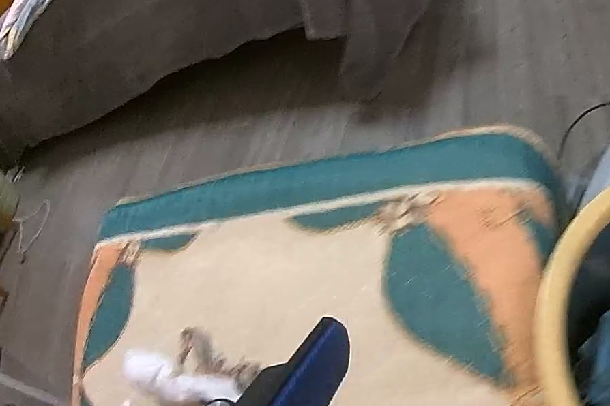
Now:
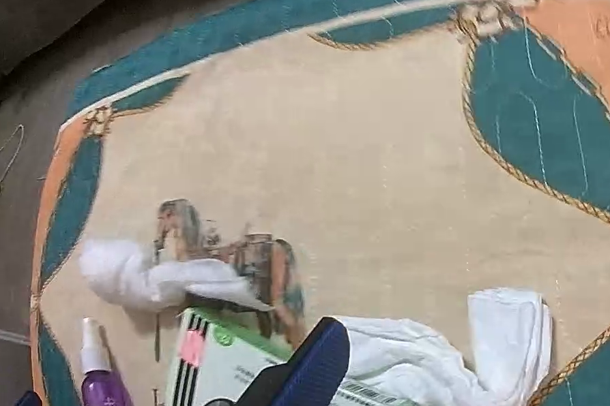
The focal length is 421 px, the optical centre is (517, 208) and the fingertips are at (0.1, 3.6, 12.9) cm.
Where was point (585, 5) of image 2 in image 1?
[475, 199]
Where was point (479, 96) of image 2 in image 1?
[392, 276]
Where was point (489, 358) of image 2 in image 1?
out of view
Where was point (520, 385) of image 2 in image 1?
out of view
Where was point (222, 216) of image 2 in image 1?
[225, 346]
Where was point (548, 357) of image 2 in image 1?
out of view
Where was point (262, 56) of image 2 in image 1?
[249, 229]
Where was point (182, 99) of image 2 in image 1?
[193, 251]
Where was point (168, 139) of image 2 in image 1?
[184, 280]
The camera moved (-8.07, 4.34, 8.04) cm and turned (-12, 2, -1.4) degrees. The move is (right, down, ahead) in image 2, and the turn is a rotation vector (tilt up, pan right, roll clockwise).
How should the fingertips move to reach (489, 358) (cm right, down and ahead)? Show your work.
In image 1: out of view, so can't triangulate
Estimated depth ≈ 15.9 cm
Right of the camera ≈ -1.1 cm
Down from the camera ≈ 6.0 cm
Offset = (right, down, depth) − fingertips = (-1.1, 6.0, 15.9) − (0.1, 3.6, 12.9) = (-1.2, 2.4, 3.0) cm
Between the fingers? no
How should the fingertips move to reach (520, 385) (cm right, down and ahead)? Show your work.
In image 1: out of view, so can't triangulate
Estimated depth ≈ 14.9 cm
Right of the camera ≈ 0.1 cm
Down from the camera ≈ 6.7 cm
Offset = (right, down, depth) − fingertips = (0.1, 6.7, 14.9) − (0.1, 3.6, 12.9) = (0.0, 3.1, 2.0) cm
Between the fingers? no
